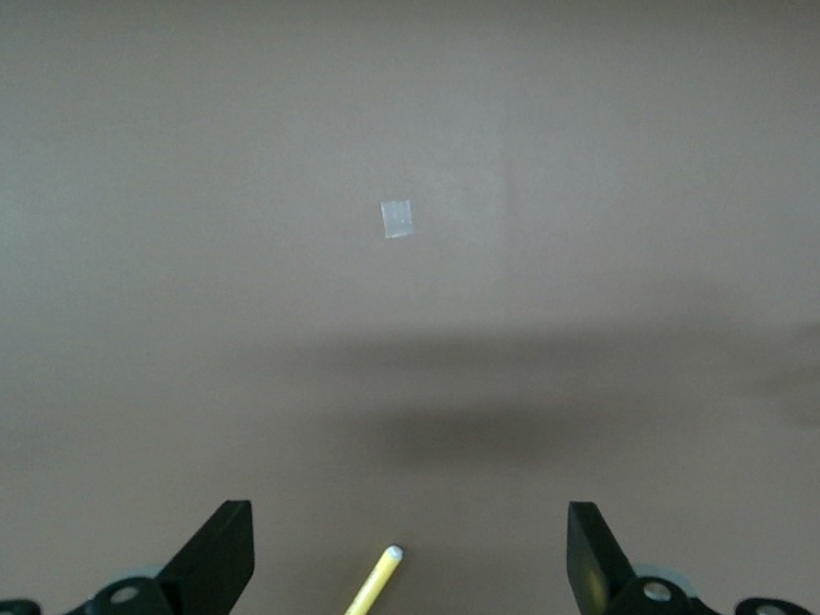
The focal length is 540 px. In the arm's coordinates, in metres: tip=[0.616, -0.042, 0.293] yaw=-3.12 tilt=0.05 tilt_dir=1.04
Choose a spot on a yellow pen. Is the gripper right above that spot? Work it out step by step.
Yellow pen: at (390, 560)
Where the gripper would land: (442, 337)
Offset right in the picture ≈ -0.050 m
Offset up in the picture ≈ -0.200 m
Picture right, in the arm's axes = (cos(yaw), sin(yaw)) = (cos(-3.12), sin(-3.12)) = (-1.000, -0.022)
Picture up, in the arm's axes = (-sin(yaw), cos(yaw)) = (0.022, -1.000)
Move = offset right · picture right + offset up · picture up = -0.050 · (-1.000, -0.022) + (-0.200) · (0.022, -1.000) = (0.046, 0.201) m
Goal = tip + move = (0.616, -0.042) + (0.046, 0.201) = (0.662, 0.159) m
Distance to move = √(0.046² + 0.201²) = 0.206 m
Lined up (within 0.02 m)? 0.206 ≥ 0.02, so no
